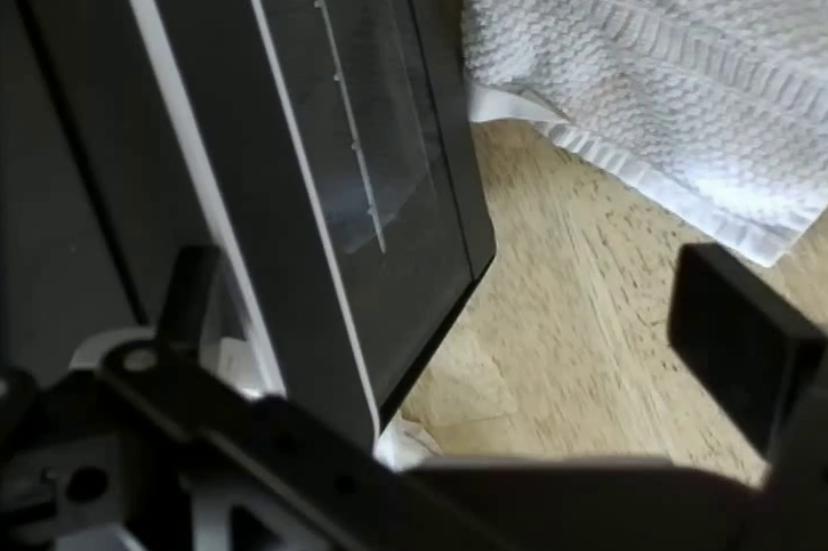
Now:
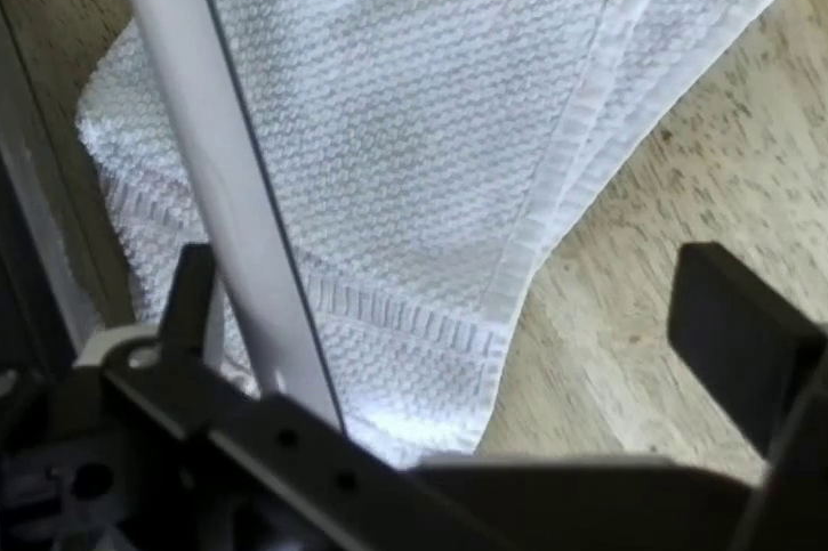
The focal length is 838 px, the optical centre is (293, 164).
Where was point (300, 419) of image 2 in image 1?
on the gripper
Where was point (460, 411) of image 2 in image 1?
[802, 184]
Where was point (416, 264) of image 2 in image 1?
[790, 14]
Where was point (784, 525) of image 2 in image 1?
on the gripper
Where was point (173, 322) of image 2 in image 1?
on the gripper
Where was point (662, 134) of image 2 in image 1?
out of view
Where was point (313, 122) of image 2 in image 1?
out of view
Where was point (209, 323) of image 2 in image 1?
on the gripper
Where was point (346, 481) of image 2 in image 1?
on the gripper
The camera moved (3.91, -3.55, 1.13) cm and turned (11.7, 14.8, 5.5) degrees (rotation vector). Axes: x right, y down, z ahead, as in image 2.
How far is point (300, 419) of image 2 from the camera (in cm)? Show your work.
Match in image 1: it moves with the camera, so can't triangulate
Depth ≈ 9.6 cm
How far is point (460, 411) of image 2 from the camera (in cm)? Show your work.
Match in image 1: (802, 184)
Lens distortion: small
Without the rotation = (802, 184) rotated by (-11.7, -14.8, -5.5) degrees = (555, 312)
Parallax in y = 312 − 411 = -99 px
Pixels from centre = 312 − 164 = 148 px
Depth = (focal length × move down − pixels from centre × move ahead) / parallax = (838 × (-3.55) − 148 × 1.13) / (-99) = (-2974.9 − 167.24) / (-99) = -3142.14 / (-99) = 31.7 cm
